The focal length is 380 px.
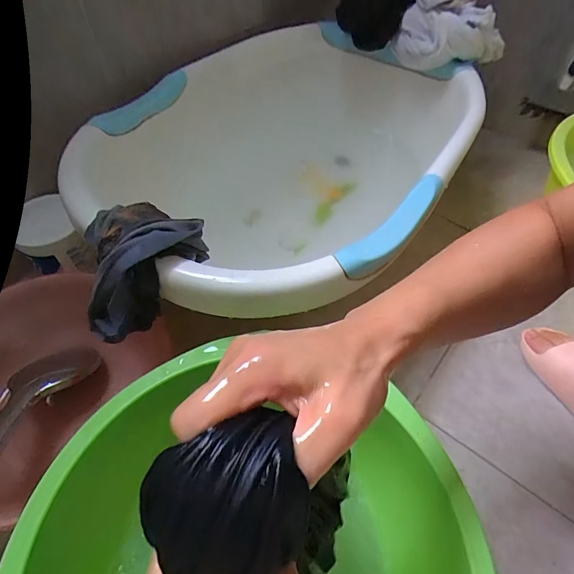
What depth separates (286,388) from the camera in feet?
0.556

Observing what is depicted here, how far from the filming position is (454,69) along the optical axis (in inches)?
28.24

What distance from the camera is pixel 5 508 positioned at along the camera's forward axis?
0.449 m

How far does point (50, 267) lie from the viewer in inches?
23.22

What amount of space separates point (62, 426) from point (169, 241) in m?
0.338

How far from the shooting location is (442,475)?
0.335 metres

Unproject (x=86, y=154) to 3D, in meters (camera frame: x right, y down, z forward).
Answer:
(-0.287, -0.190, 0.540)

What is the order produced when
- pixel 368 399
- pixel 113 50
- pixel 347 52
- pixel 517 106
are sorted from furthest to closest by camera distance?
pixel 517 106, pixel 347 52, pixel 113 50, pixel 368 399

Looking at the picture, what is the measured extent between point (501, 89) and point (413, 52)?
1.134 ft

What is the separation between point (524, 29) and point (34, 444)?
46.02 inches

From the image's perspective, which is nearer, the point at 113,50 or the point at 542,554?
the point at 542,554

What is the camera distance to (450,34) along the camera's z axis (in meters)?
0.659

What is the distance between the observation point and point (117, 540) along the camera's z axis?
13.80 inches

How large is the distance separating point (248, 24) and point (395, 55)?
39.3 cm

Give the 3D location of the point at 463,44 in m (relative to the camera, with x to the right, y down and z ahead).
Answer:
(0.319, -0.437, 0.679)

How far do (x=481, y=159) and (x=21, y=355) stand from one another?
101.4 centimetres

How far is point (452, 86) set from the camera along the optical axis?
2.458 ft

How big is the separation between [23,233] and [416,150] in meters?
0.834

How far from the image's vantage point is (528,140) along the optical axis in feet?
3.140

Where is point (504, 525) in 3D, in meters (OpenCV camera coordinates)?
(0.265, 0.290, 0.459)

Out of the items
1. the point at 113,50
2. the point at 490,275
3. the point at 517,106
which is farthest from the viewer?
the point at 517,106

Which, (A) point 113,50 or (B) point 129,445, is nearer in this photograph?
(B) point 129,445

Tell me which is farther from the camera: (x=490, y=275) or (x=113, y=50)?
(x=113, y=50)
